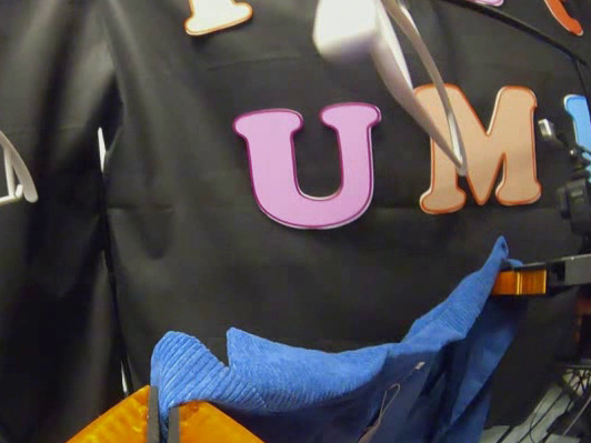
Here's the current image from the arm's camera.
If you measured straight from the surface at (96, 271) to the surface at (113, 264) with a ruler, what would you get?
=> Roughly 4.0 inches.
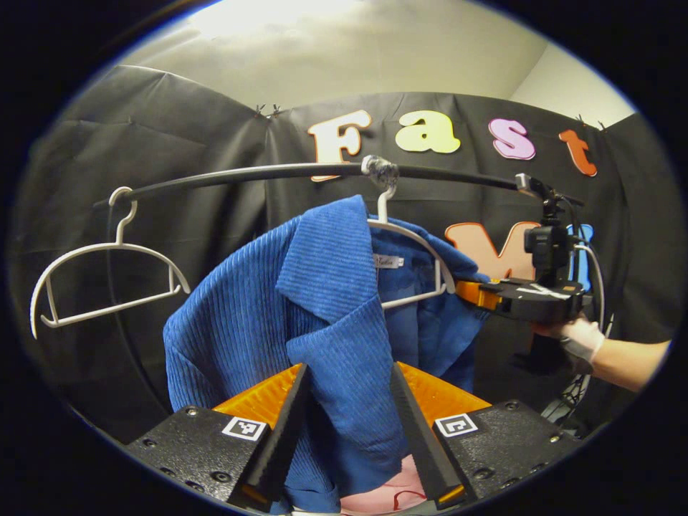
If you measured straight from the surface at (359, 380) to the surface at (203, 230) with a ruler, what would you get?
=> Roughly 28.4 inches.
